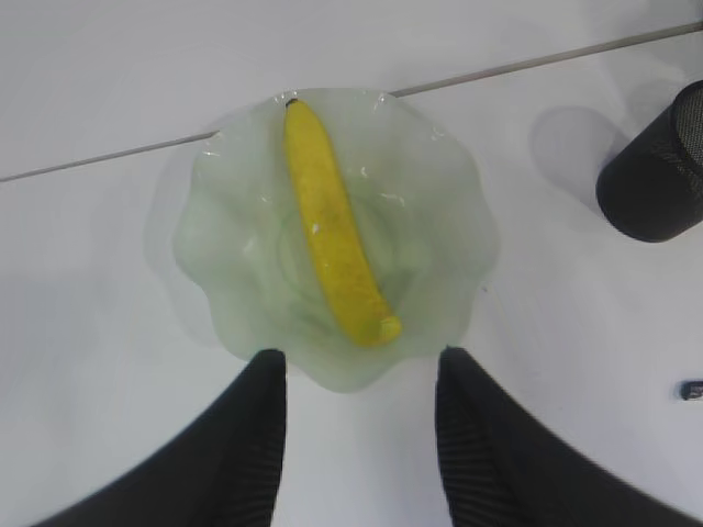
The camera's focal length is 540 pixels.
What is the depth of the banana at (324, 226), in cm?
38.4
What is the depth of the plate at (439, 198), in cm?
37.6
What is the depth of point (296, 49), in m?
0.484
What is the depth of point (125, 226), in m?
0.414
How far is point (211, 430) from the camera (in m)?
0.084
